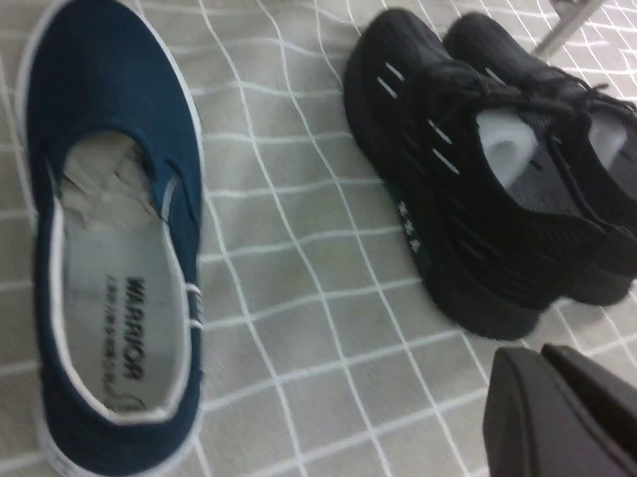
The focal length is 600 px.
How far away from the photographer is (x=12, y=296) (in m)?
0.285

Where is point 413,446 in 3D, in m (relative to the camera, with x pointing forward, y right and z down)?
(0.334, 0.052, 0.116)

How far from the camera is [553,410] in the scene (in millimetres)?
94

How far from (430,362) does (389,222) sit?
0.331 feet

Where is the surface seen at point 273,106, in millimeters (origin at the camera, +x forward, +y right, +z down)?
(424, -32, -93)

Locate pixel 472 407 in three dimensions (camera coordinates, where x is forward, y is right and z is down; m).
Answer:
(0.364, 0.093, 0.103)

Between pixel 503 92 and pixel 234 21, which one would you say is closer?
pixel 503 92

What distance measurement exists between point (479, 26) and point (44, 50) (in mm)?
352

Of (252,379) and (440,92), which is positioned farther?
(440,92)

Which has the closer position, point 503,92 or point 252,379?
point 252,379

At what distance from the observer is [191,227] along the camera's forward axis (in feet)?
0.977

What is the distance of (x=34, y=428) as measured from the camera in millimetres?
260

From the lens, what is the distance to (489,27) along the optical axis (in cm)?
51.0

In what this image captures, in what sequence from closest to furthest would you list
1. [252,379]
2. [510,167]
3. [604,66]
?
1. [252,379]
2. [510,167]
3. [604,66]

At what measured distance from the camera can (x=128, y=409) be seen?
263mm

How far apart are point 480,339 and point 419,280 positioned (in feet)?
0.181

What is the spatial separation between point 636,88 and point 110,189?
61.3 centimetres

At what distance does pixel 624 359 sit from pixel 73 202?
39.0cm

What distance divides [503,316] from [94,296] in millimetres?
246

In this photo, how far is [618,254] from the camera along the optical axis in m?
0.422

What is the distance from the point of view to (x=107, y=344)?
0.901 feet

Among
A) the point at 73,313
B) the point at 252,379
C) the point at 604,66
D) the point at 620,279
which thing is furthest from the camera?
the point at 604,66

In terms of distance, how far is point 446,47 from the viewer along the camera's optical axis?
52.2cm
